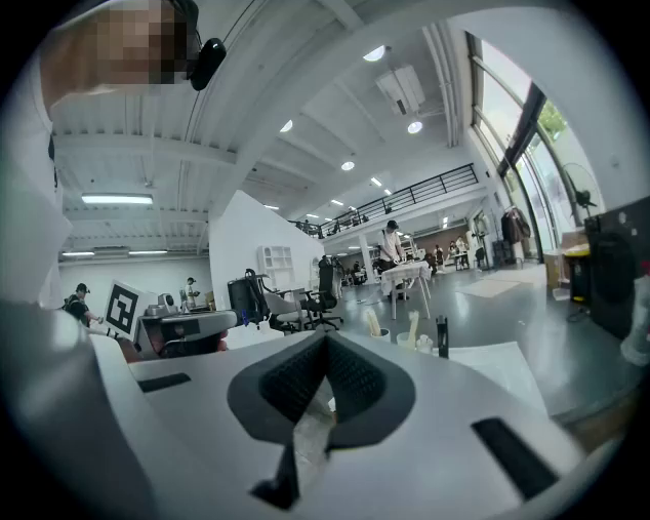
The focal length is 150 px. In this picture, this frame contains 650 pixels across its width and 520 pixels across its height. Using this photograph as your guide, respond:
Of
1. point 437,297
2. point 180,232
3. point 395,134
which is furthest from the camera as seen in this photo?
point 395,134

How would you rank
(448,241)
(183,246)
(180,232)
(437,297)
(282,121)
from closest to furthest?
1. (282,121)
2. (437,297)
3. (180,232)
4. (183,246)
5. (448,241)

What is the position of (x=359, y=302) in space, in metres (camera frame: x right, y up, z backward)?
(0.874, -1.073, -3.826)

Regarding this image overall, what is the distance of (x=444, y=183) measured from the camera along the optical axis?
4.401 metres

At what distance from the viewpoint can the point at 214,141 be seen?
130.5 centimetres

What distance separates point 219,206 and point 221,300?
5.526 feet

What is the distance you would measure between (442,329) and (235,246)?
12.786ft

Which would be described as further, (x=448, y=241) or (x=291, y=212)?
(x=291, y=212)

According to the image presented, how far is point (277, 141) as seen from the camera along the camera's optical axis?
5.002m

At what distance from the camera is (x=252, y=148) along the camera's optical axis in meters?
1.363

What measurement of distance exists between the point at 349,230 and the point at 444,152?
5.115 meters

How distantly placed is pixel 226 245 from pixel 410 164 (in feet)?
22.687

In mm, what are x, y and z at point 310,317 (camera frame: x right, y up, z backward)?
(-180, -697, -1811)

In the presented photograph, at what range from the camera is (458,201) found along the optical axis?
4.119 m

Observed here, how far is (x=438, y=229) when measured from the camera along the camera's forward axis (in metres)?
6.656

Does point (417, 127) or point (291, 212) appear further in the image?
point (291, 212)

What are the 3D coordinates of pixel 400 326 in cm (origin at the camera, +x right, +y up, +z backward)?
(97.3, -86.5, -180.5)

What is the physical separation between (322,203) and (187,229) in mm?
6544

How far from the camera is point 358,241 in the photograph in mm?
7821

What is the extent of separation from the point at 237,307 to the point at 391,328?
96.09 inches

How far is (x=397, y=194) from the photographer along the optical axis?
5919 millimetres

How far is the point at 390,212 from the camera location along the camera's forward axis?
5.818 metres

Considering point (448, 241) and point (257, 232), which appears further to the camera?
point (448, 241)
